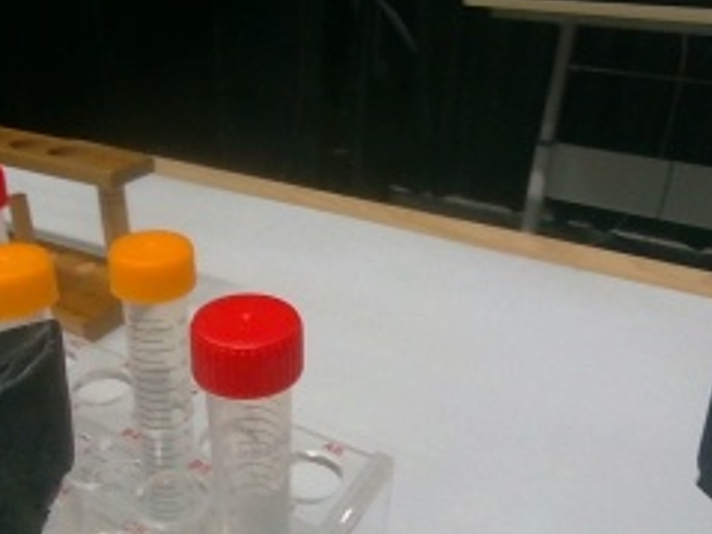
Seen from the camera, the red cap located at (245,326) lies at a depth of 5 inches.
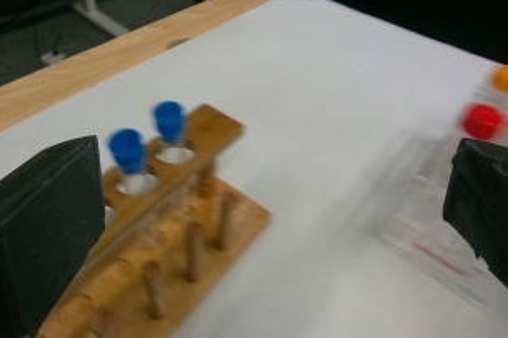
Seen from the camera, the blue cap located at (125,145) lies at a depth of 7 inches.
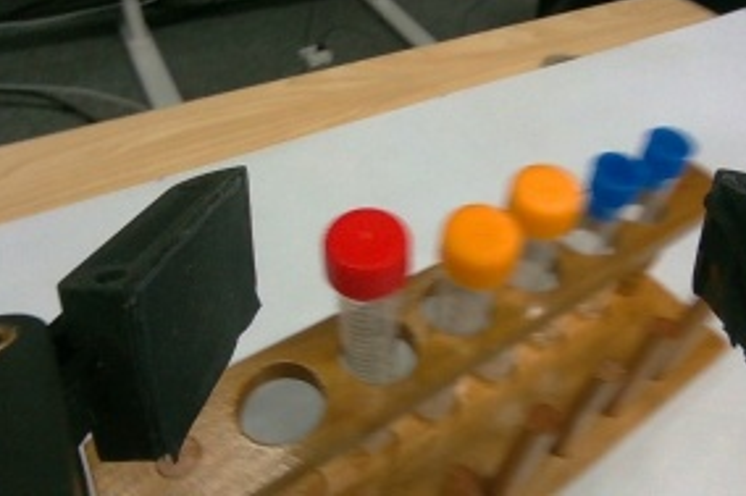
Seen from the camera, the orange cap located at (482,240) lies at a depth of 6 inches.
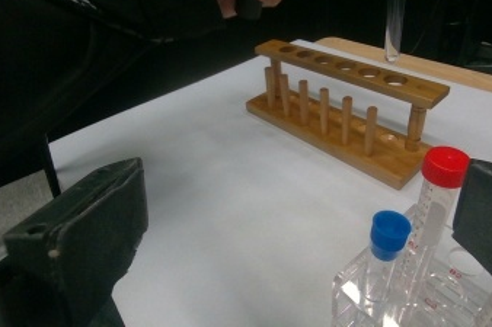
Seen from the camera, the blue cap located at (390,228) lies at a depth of 5 inches.
